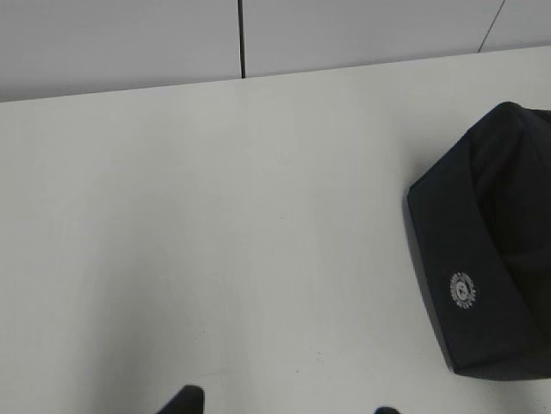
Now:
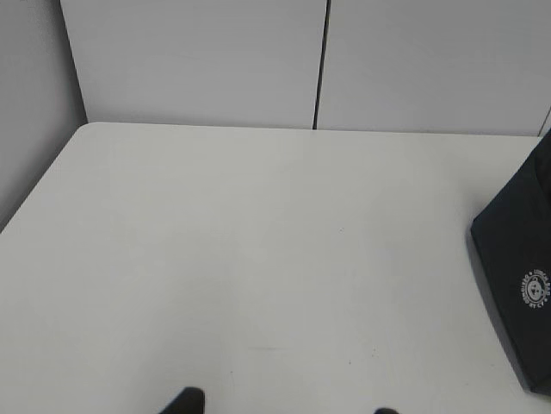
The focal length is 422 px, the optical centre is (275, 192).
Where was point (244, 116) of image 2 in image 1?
[161, 71]
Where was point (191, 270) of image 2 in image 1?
[138, 297]
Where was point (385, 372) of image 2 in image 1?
[332, 375]
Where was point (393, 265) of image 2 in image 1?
[336, 253]
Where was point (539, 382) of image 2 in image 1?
[462, 367]
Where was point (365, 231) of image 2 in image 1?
[307, 215]
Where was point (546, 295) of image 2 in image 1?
[471, 300]
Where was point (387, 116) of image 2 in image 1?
[322, 52]
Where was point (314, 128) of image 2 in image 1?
[243, 77]
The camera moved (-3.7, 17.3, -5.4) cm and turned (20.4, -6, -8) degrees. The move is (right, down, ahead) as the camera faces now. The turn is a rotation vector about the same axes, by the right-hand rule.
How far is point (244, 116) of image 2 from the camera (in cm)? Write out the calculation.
In image 1: (161, 71)
Lens distortion: small
With the camera's turn undone = (161, 71) rotated by (-20.4, 6, 8) degrees = (218, 214)
Parallax in y = 214 - 116 = 98 px
Pixels from centre = 214 - 192 = 22 px
Depth = (focal length * move down - pixels from centre * move ahead) / parallax = (422 * 17.3 - 22 * (-5.4)) / 98 = (7300.6 - (-118.8)) / 98 = 7419.4 / 98 = 75.7 cm
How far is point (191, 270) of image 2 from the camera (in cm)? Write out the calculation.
In image 1: (138, 297)
Lens distortion: small
With the camera's turn undone = (138, 297) rotated by (-20.4, 6, 8) degrees = (142, 452)
Parallax in y = 452 - 270 = 182 px
Pixels from centre = 452 - 192 = 260 px
Depth = (focal length * move down - pixels from centre * move ahead) / parallax = (422 * 17.3 - 260 * (-5.4)) / 182 = (7300.6 - (-1404)) / 182 = 8704.6 / 182 = 47.8 cm
